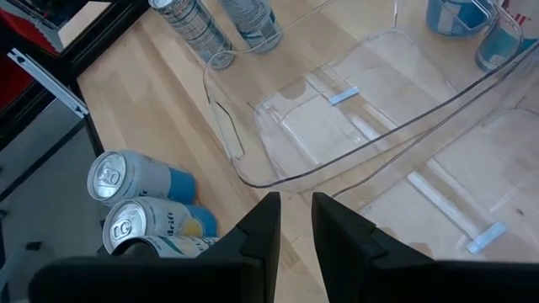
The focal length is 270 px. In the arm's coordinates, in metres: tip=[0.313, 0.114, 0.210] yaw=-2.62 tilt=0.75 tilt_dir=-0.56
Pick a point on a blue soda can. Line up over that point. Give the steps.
Blue soda can: at (500, 42)
Spot straight below the gripper: (359, 222)
Gap right in the image ≈ 0.148 m
Gap up in the image ≈ 0.161 m
Image right, in the arm's axes = (cos(yaw), sin(yaw)) = (cos(-2.62), sin(-2.62)) = (-0.867, -0.498)
Image up, in the arm's axes = (-sin(yaw), cos(yaw)) = (0.498, -0.867)
Move = gap right × image right + gap up × image up = 0.148 × (-0.867, -0.498) + 0.161 × (0.498, -0.867) = (-0.048, -0.213) m
Goal = tip + move = (0.313, 0.114) + (-0.048, -0.213) = (0.265, -0.099) m
Length of the move = √((-0.048)² + (-0.213)²) = 0.218 m
Lined up to begin with (within 0.02 m)? 0.218 ≥ 0.02, so no
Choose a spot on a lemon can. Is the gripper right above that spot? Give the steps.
Lemon can: at (145, 215)
Spot straight below the gripper: (359, 222)
Gap right in the image ≈ -0.178 m
Gap up in the image ≈ 0.003 m
Image right, in the arm's axes = (cos(yaw), sin(yaw)) = (cos(-2.62), sin(-2.62)) = (-0.867, -0.498)
Image up, in the arm's axes = (-sin(yaw), cos(yaw)) = (0.498, -0.867)
Move = gap right × image right + gap up × image up = -0.178 × (-0.867, -0.498) + 0.003 × (0.498, -0.867) = (0.156, 0.086) m
Goal = tip + move = (0.313, 0.114) + (0.156, 0.086) = (0.469, 0.200) m
Length of the move = √(0.156² + 0.086²) = 0.178 m
Lined up (within 0.02 m)? 0.178 ≥ 0.02, so no
